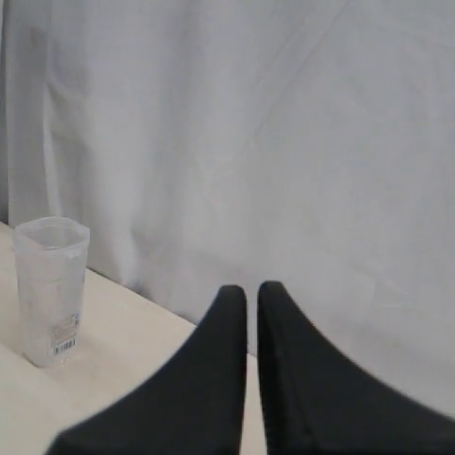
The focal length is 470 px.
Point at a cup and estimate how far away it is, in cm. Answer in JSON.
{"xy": [43, 265], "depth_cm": 52.8}
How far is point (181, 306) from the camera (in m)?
0.739
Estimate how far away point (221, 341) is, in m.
0.090
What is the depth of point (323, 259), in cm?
61.0
